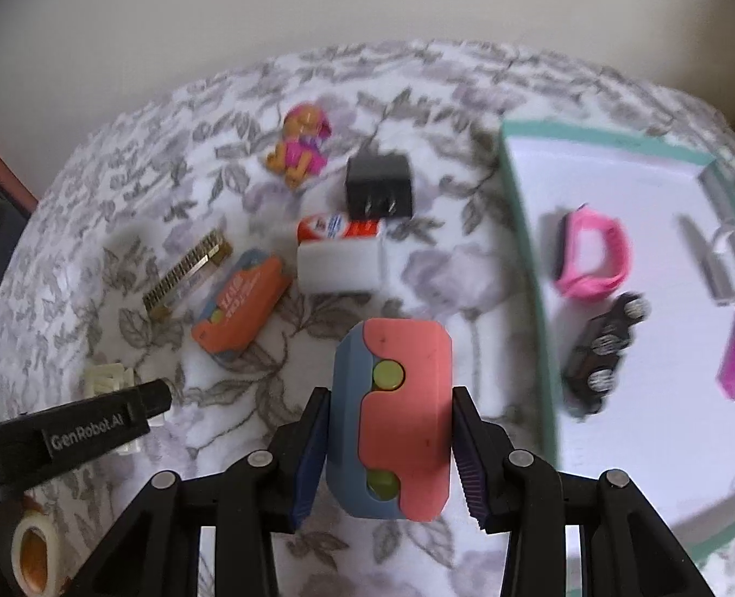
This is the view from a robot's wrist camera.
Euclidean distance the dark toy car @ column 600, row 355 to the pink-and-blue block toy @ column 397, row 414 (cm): 9.9
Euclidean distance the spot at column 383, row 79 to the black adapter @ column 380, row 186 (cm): 19.7
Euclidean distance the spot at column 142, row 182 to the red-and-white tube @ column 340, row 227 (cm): 29.0
